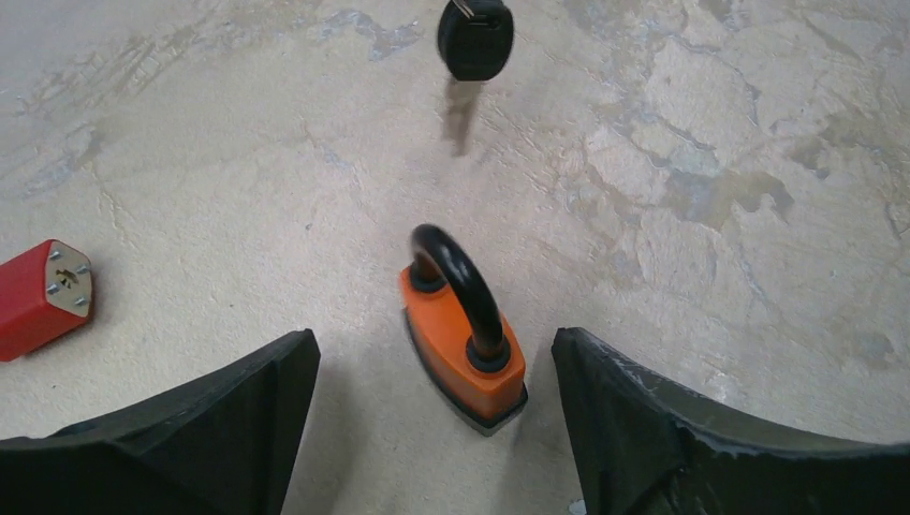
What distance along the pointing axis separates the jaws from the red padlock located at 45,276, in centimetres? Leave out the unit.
2.0

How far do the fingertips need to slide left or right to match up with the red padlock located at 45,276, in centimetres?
13.4 left

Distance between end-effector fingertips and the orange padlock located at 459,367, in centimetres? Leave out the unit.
3.5

